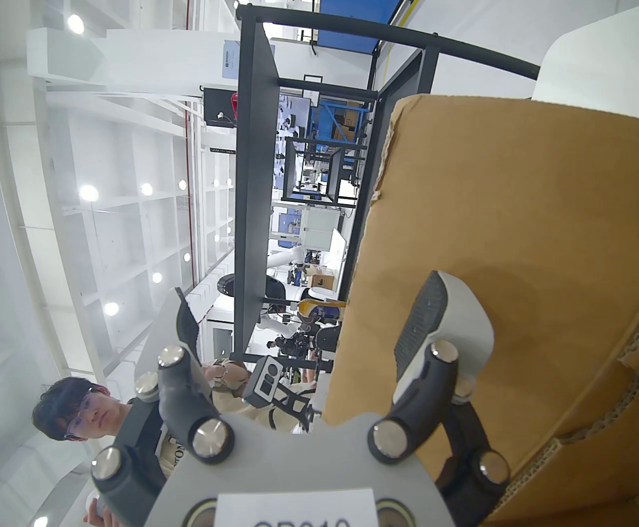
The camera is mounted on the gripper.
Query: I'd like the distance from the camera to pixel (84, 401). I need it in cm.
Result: 69.9cm
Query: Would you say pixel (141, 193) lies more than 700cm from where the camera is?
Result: no
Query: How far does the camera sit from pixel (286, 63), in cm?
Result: 309.9cm
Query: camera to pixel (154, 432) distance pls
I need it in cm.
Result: 7.4cm
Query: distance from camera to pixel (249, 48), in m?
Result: 0.393m
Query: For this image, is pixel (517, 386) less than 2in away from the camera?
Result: no
